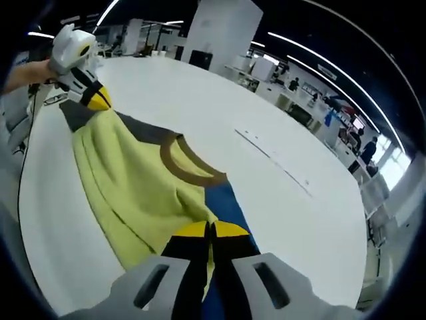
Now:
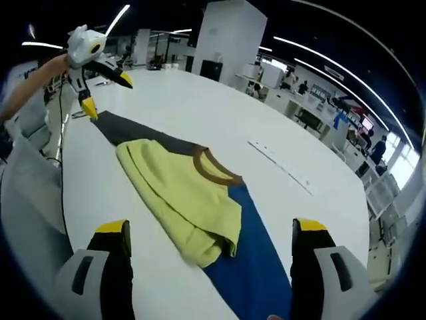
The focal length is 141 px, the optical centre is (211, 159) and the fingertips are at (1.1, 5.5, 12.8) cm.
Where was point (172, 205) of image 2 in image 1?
[121, 215]
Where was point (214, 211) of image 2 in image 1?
[179, 225]
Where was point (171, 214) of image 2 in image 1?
[119, 227]
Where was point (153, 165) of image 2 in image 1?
[105, 155]
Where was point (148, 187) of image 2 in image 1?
[95, 186]
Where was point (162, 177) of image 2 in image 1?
[113, 173]
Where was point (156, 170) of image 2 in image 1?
[108, 163]
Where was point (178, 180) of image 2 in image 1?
[136, 177]
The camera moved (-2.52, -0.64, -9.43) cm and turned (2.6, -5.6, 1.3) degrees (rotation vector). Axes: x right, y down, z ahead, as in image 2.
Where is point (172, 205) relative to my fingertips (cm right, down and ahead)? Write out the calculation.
Same point in image 1: (121, 215)
Lens distortion: too large to triangulate
Depth ≈ 24.4 cm
Right of the camera ≈ -7.1 cm
Down from the camera ≈ 8.4 cm
Offset = (right, down, depth) - fingertips = (-7.1, 8.4, 24.4) - (1.1, 5.5, 12.8) = (-8.2, 2.9, 11.6) cm
If I closed now, would that point be between the fingertips? no
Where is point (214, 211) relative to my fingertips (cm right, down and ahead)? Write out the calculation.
Same point in image 1: (179, 225)
Lens distortion: too large to triangulate
Depth ≈ 24.5 cm
Right of the camera ≈ 0.7 cm
Down from the camera ≈ 9.4 cm
Offset = (right, down, depth) - fingertips = (0.7, 9.4, 24.5) - (1.1, 5.5, 12.8) = (-0.4, 3.9, 11.7) cm
If I closed now, would that point be between the fingertips? no
